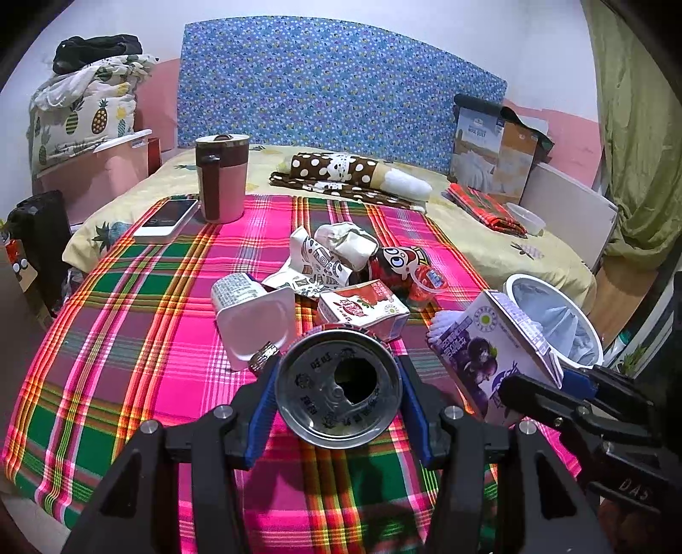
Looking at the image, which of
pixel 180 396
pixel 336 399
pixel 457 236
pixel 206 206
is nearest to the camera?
pixel 336 399

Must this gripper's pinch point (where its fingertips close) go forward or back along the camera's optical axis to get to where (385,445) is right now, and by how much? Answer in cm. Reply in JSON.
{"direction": "forward", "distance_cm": 3.3}

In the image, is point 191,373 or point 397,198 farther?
point 397,198

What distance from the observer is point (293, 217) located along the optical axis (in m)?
0.423

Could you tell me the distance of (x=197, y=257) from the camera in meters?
0.298

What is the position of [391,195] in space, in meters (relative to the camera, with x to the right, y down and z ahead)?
(0.171, -0.310, 0.775)

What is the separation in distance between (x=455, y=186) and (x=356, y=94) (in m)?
0.727

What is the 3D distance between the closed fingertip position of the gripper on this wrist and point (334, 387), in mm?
38

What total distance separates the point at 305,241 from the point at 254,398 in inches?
8.10

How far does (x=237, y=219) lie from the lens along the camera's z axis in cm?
39.2

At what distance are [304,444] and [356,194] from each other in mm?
739

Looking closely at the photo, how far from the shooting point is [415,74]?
102.8 cm

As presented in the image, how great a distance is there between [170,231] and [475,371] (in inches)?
15.31

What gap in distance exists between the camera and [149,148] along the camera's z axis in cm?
88.4

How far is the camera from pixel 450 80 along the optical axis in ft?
3.423

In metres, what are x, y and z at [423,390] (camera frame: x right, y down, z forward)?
(0.032, 0.035, 0.089)

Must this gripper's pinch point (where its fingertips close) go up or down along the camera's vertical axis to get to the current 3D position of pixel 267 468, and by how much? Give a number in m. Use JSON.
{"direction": "down", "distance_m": 0.076}

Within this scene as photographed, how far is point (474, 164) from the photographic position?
1144 mm

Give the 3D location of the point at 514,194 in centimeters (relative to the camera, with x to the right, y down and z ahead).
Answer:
(97.7, -55.2, 113.4)

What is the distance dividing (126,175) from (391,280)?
1.086 m

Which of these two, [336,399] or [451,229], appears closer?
[336,399]

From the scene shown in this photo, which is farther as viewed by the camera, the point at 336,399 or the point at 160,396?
the point at 160,396

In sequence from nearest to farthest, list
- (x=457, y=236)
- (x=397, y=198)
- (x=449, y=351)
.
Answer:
(x=449, y=351) < (x=457, y=236) < (x=397, y=198)

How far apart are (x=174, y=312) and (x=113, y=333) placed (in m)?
0.071

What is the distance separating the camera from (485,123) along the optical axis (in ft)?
3.175

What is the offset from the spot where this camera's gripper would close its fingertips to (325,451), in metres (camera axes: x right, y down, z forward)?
(-0.008, 0.071, 0.024)

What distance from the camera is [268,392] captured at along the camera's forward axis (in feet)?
0.293
